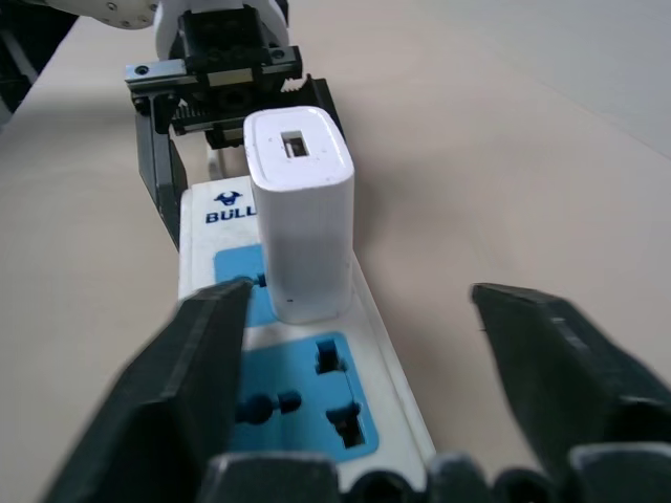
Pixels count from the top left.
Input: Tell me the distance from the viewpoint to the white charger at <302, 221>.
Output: 9.9 centimeters from the camera.
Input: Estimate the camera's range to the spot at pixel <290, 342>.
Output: It's about 11.3 centimeters away.
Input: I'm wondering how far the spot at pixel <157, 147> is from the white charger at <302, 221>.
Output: ~10.3 centimeters
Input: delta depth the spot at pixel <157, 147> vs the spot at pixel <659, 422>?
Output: That's about 11.0 centimeters.
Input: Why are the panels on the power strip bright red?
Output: The panels on the power strip are actually blue, not red.
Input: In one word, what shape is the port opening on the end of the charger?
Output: Rectangular
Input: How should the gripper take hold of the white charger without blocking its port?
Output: Grip it by its sides
